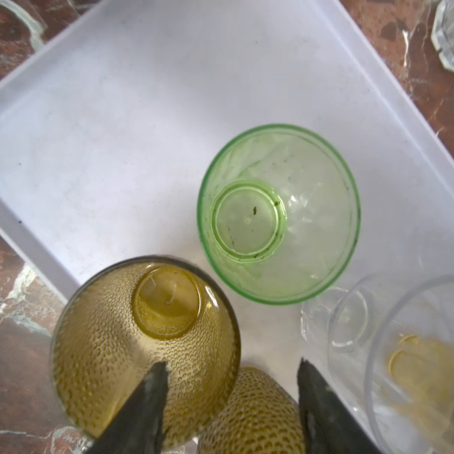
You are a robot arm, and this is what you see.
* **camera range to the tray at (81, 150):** 173 millimeters.
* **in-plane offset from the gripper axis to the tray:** Left: 102 millimeters, up: 55 millimeters.
